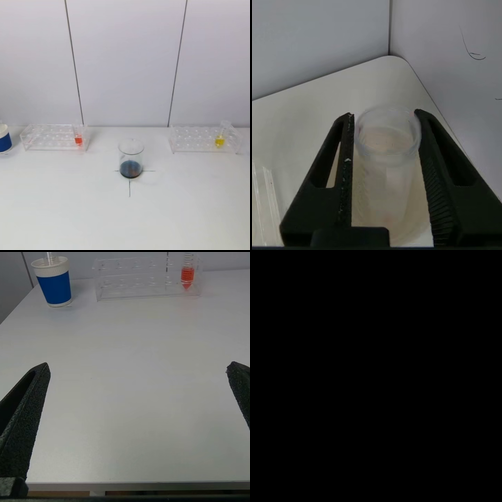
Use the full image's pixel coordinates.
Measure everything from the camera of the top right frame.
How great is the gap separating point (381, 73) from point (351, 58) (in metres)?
0.05

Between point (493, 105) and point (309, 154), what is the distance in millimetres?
180

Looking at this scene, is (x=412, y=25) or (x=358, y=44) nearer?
(x=412, y=25)

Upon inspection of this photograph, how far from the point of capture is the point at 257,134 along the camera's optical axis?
0.26 m

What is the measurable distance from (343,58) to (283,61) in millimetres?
76

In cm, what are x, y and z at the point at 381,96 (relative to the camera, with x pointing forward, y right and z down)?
(27.5, 0.5, -3.4)

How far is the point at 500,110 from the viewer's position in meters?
0.16

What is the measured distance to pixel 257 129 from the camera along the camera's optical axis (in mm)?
258

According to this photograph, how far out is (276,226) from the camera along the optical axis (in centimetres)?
20.3

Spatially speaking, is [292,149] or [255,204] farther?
[292,149]

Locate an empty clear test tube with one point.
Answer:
[385, 156]

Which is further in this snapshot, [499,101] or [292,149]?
[292,149]

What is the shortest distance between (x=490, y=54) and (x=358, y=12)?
16.1cm

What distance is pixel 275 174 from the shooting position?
23.3cm

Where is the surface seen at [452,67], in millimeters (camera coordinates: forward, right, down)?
(199, 65, -50)

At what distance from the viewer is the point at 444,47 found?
0.652ft

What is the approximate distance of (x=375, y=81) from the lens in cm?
28.6

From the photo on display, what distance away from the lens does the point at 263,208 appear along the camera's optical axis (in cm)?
20.7
